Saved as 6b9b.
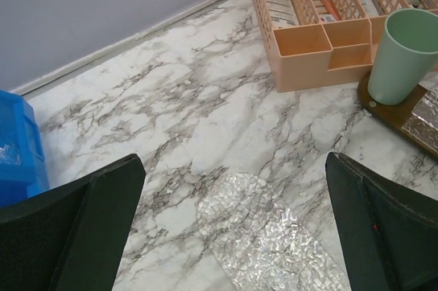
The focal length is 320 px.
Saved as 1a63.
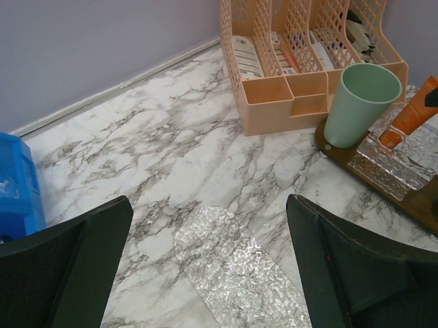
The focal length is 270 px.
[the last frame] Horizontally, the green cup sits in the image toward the right.
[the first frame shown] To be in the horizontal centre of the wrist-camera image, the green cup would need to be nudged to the left.
